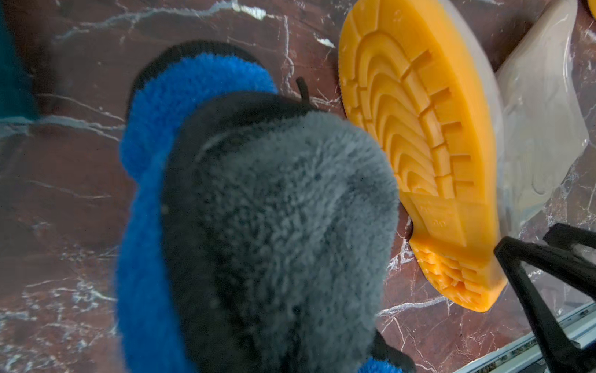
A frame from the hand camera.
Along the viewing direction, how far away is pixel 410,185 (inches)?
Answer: 7.0
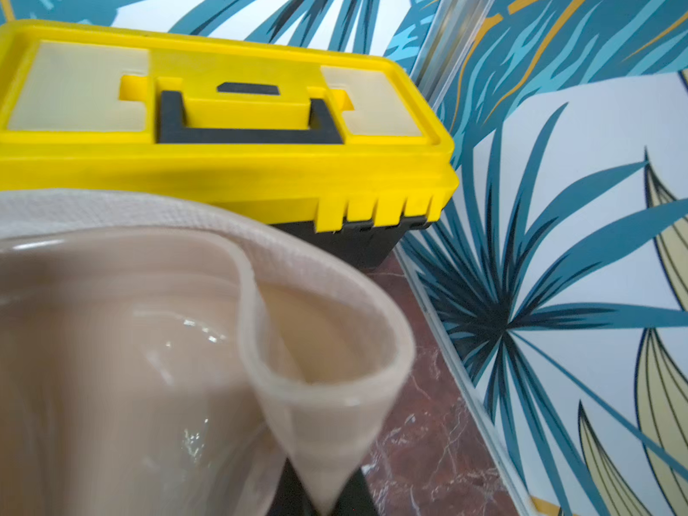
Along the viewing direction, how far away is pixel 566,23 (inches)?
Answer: 10.1
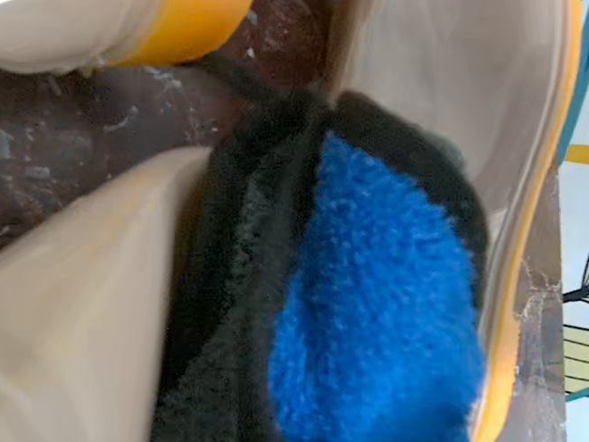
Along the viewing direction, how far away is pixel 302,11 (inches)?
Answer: 10.7
